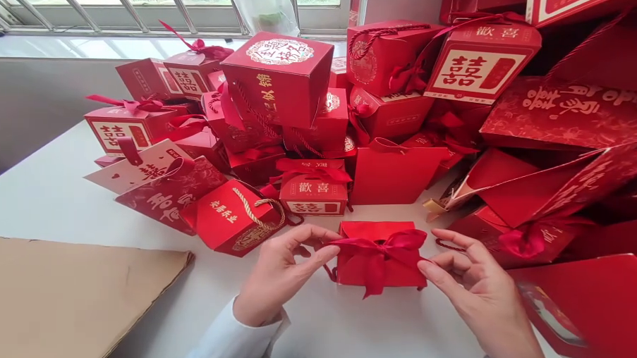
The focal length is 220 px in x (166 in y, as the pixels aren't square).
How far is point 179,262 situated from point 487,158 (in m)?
0.492

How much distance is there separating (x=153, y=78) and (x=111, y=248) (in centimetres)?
40.0

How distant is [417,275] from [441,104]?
1.007 feet

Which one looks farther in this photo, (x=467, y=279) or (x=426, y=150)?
(x=426, y=150)

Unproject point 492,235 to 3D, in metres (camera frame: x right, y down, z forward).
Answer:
(0.222, 0.096, 0.284)

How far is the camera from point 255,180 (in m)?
0.384

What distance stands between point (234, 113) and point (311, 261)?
8.63 inches

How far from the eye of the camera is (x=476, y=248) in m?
0.222

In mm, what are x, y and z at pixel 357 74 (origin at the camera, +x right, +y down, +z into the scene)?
(58, -209, 321)

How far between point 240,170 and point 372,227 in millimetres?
234

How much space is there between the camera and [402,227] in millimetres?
271

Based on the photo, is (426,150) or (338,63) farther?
(338,63)

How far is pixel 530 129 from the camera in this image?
26.8cm

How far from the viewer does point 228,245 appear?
28.9cm

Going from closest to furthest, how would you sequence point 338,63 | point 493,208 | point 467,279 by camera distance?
point 467,279 < point 493,208 < point 338,63

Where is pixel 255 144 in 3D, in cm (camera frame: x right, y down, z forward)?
(-9.8, -7.3, 34.5)

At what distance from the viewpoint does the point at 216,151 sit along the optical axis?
1.261ft

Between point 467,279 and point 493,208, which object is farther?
point 493,208

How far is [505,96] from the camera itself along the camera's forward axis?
29.1 centimetres

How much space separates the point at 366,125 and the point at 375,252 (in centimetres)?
25.1

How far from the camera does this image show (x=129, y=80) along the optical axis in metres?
0.428

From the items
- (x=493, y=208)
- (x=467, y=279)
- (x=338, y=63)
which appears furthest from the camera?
(x=338, y=63)

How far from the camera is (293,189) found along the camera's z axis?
309mm
